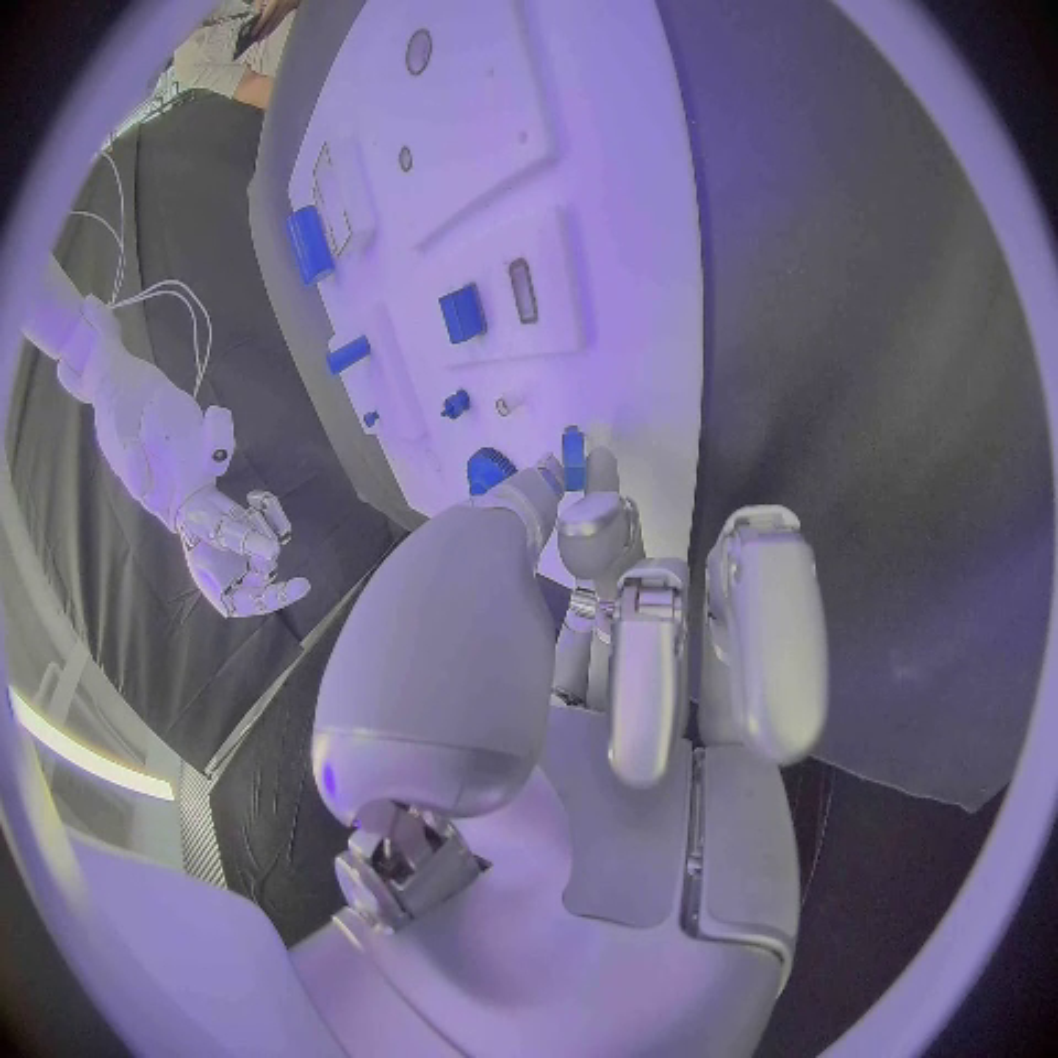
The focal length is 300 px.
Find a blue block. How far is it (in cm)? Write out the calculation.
Location: (463, 318)
Edge pixels: (456, 291), (470, 337)
Size in the image = sqrt((470 - 456)^2 + (337 - 291)^2) = 48 px
Actual size ≈ 2.0 cm
Depth = focal length * actual size / size in the image = 300 * 2.0 / 48 = 12.5 cm
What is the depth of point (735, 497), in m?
0.121
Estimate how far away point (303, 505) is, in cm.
90.7
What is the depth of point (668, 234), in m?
0.078
